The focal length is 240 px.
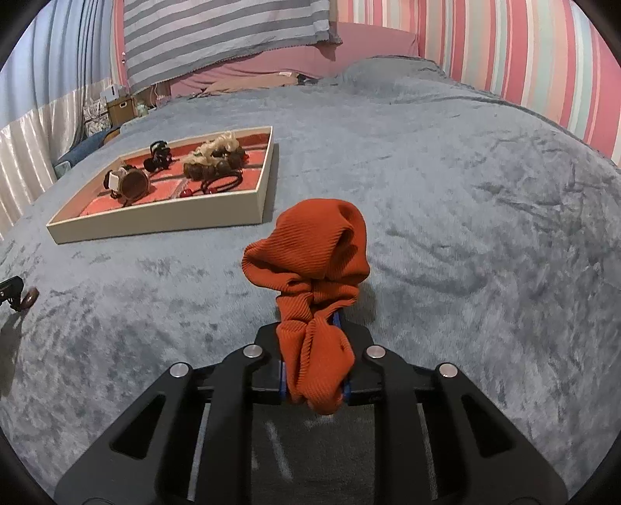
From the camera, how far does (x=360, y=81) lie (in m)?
1.021

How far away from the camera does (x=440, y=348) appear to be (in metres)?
0.125

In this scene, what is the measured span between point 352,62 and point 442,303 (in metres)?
1.878

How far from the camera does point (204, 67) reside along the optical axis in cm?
131.8

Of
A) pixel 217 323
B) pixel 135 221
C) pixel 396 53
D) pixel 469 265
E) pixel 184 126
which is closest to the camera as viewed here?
pixel 217 323

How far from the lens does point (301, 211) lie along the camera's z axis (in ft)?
0.310

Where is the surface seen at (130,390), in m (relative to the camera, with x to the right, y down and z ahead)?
(-0.114, 0.091, 0.098)

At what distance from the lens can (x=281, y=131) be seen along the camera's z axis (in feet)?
1.491

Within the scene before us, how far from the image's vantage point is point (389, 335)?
13.3 centimetres

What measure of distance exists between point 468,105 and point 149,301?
0.618m

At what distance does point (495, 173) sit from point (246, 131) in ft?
1.272

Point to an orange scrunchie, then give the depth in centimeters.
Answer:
[314, 253], 9.1 centimeters

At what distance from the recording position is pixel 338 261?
97 mm

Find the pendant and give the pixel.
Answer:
[30, 298]

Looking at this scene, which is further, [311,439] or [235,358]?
[311,439]

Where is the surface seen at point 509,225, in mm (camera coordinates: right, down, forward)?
(202, -22, 181)

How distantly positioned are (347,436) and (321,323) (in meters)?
0.073

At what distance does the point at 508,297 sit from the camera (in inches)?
5.51

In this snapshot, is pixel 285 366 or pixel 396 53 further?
pixel 396 53
